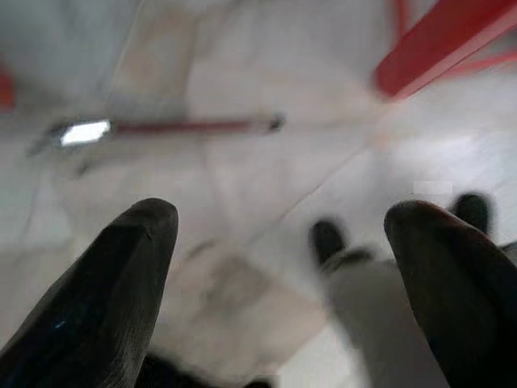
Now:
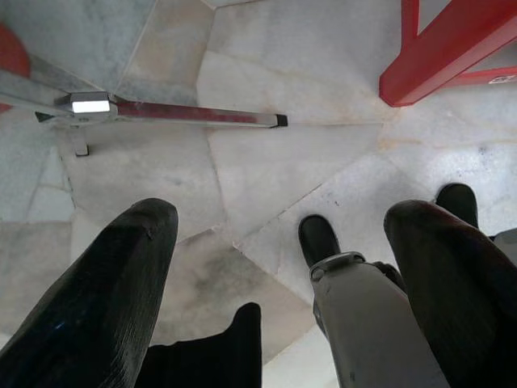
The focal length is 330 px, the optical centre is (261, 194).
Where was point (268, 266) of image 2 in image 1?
[273, 271]
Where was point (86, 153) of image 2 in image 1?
[80, 173]
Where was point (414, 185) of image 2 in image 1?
[412, 178]
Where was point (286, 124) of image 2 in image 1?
[280, 128]
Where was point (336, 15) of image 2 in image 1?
[321, 14]
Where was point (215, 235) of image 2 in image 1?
[218, 244]
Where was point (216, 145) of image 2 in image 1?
[211, 155]
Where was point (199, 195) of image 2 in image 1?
[198, 205]
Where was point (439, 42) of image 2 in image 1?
[430, 37]
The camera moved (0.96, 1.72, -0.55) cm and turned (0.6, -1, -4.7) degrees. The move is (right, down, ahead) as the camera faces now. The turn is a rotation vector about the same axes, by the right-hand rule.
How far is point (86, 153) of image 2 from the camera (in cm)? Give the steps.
Same point in image 1: (80, 173)
Lens distortion: small
Corrected for the turn = (80, 173) rotated by (-0.6, 1, 4.7) degrees = (90, 162)
Shift in y = 162 - 153 = 9 px, too small to triangulate
Estimated depth ≈ 66.9 cm
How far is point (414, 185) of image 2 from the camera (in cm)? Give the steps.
Same point in image 1: (412, 178)
Lens distortion: small
Corrected for the turn = (412, 178) rotated by (-0.6, 1, 4.7) degrees = (420, 194)
Shift in y = 194 - 185 = 9 px, too small to triangulate
Estimated depth ≈ 62.6 cm
